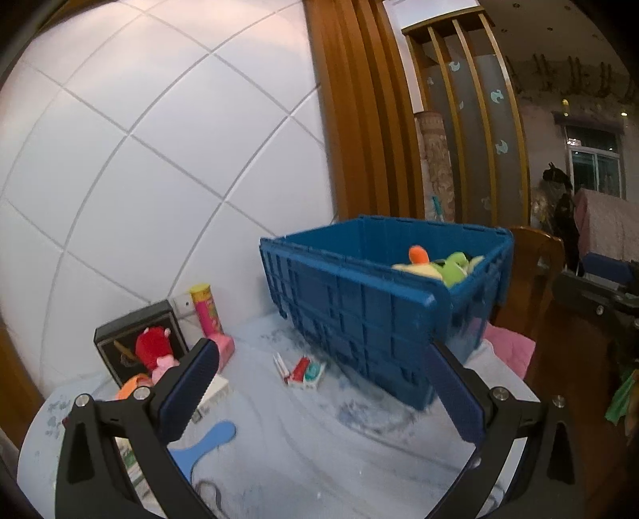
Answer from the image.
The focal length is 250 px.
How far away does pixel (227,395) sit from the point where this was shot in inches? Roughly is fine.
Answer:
20 inches
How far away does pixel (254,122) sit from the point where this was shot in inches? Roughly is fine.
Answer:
29 inches
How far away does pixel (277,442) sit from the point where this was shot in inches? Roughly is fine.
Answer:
15 inches
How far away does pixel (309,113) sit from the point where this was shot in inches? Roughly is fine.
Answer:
33 inches
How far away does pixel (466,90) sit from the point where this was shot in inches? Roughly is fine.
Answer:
40 inches
